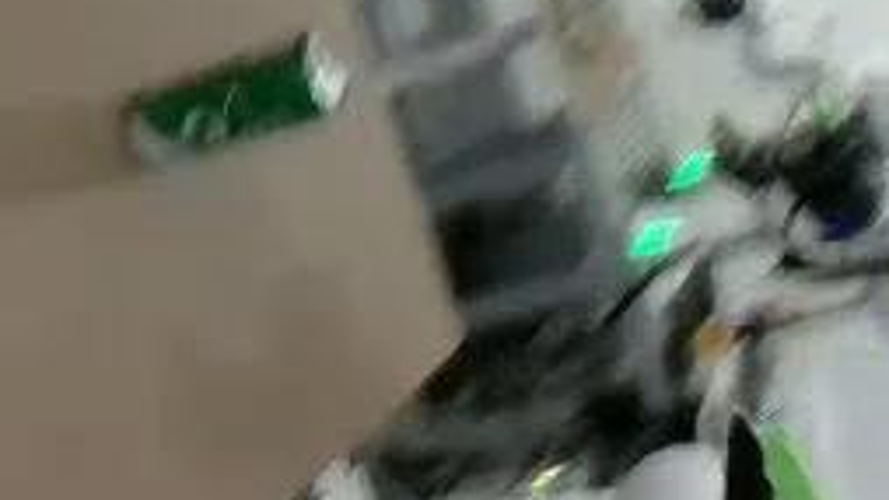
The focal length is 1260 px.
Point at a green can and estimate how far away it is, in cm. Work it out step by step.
Pixel: (264, 92)
Opposite edges: (132, 140), (340, 67)
Size in pixels = √((340 - 132)² + (140 - 67)²) = 220 px
Real size ≈ 13.7 cm
Distance from the camera = focal length × real size / size in pixels = 1260 × 13.7 / 220 = 78.5 cm
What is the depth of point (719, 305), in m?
3.25
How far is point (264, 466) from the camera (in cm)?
80.6
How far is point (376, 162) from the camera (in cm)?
111.6
